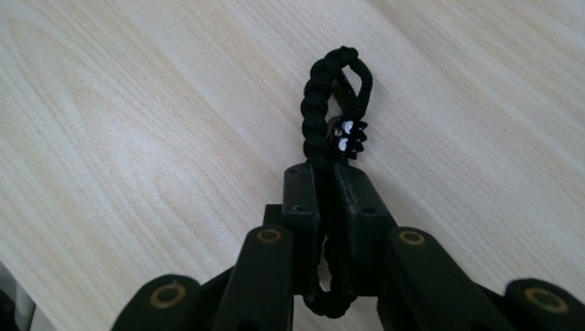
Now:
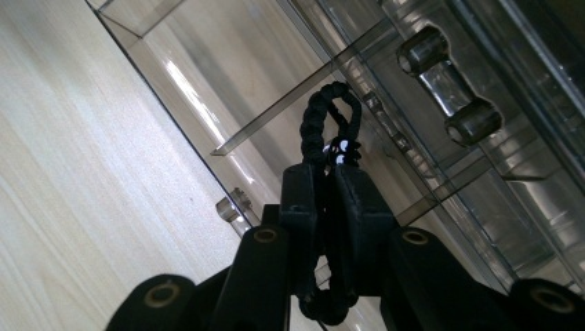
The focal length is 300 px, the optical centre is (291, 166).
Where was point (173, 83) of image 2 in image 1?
out of view
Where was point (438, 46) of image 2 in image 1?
moved
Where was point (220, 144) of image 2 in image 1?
out of view
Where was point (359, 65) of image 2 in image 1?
out of view
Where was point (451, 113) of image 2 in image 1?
moved
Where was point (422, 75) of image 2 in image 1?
moved
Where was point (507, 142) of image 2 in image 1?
moved
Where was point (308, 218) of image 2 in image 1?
on the gripper
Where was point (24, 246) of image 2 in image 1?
out of view
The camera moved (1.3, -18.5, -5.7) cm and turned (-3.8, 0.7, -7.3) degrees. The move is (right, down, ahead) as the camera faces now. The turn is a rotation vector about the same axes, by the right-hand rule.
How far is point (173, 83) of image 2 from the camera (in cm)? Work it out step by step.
Match in image 1: out of view, so can't triangulate
Depth ≈ 17.6 cm
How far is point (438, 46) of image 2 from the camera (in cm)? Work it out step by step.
Match in image 1: it moved, so can't triangulate
Depth ≈ 8.4 cm
